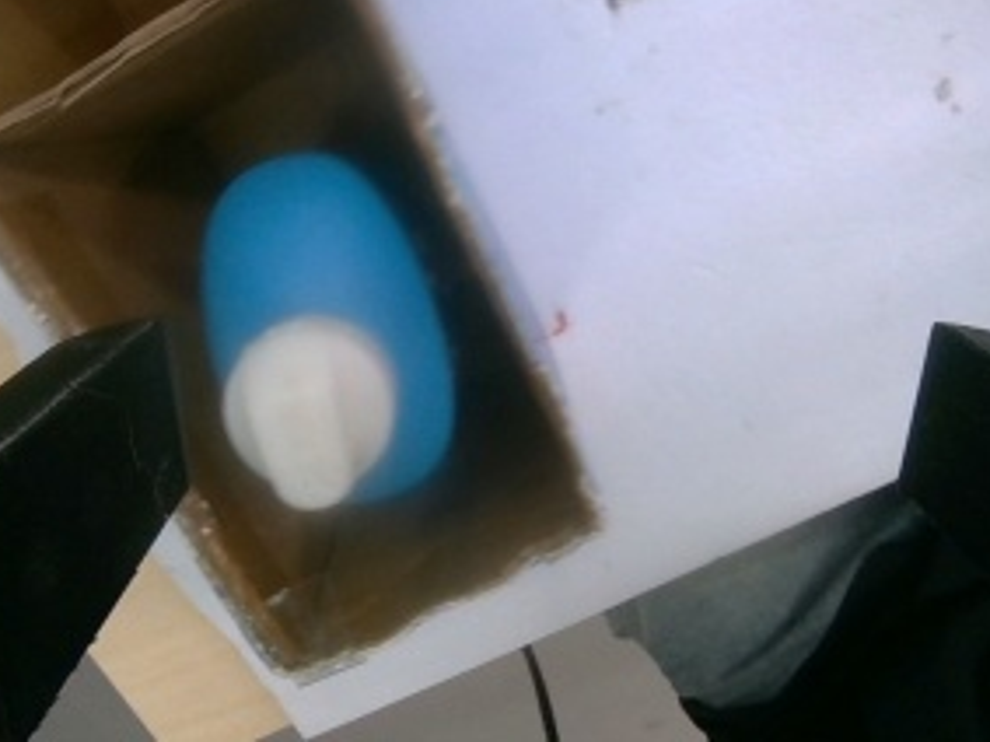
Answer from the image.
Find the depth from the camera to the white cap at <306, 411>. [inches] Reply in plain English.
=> The white cap at <306, 411> sits 5.5 in from the camera.
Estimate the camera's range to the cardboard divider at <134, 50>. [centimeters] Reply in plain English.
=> The cardboard divider at <134, 50> sits 15.8 cm from the camera.
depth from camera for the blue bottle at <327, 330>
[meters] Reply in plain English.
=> The blue bottle at <327, 330> has a depth from the camera of 0.149 m.
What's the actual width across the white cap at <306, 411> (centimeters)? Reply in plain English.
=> The breadth of the white cap at <306, 411> is about 3.2 cm.
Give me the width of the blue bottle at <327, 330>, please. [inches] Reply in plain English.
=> The true width of the blue bottle at <327, 330> is 2.0 in.
